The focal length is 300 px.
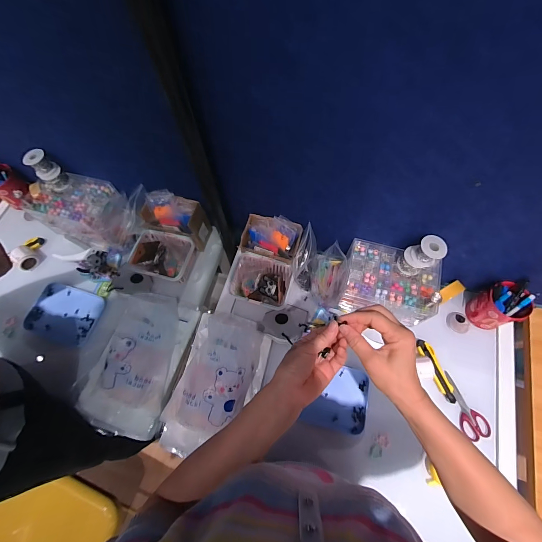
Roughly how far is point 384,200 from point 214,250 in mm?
514

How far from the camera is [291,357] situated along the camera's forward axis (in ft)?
1.358

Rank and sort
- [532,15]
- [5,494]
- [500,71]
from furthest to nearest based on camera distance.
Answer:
[5,494]
[500,71]
[532,15]

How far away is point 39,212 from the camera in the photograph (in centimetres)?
84.2

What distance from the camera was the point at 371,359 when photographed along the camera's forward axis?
0.382 m

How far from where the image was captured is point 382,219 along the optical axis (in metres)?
0.654

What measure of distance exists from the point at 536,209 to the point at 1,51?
1049mm

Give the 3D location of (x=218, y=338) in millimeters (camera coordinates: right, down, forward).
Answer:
(-127, 163, 715)

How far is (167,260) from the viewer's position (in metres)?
0.815

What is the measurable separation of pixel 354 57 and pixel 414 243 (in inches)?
16.78

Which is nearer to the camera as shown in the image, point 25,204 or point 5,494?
point 5,494

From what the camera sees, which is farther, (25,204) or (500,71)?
(25,204)

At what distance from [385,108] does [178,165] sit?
0.471m

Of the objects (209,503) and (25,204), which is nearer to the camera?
(209,503)

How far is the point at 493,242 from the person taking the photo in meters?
0.616

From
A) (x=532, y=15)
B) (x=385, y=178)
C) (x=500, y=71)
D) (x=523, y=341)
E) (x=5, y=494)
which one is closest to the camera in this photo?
(x=532, y=15)

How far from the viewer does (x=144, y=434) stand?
700 millimetres

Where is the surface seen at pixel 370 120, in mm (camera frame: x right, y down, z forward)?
(151, -229, 454)

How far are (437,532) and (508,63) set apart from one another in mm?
809

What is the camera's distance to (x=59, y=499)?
106.0 centimetres

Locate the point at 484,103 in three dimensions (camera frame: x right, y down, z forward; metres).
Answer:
(0.278, -0.218, 0.387)

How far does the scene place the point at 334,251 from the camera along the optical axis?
780 mm

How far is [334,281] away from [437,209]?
312 millimetres
